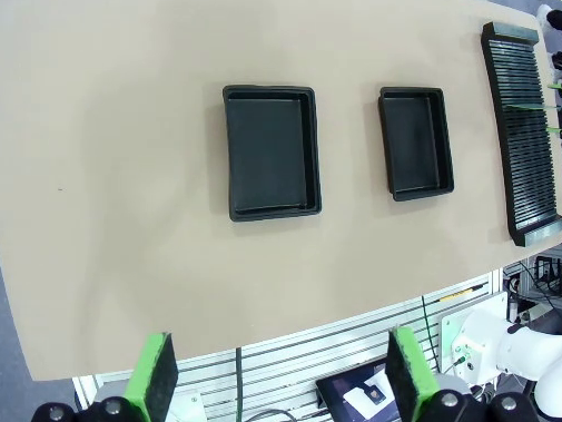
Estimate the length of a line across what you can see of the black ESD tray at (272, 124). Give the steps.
True size: about 19.0 cm
Edge pixels: (269, 87), (275, 217)
Size in the image = sqrt((275 - 269)^2 + (217 - 87)^2) = 130 px
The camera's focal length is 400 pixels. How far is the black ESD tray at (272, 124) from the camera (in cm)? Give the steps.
Distance = focal length * true size / size in the image = 400 * 19.0 / 130 = 58.5 cm
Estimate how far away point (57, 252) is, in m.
0.496
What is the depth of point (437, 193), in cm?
66.2
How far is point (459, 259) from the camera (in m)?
0.729
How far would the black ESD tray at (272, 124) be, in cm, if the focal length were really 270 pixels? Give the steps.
Distance = focal length * true size / size in the image = 270 * 19.0 / 130 = 39.5 cm
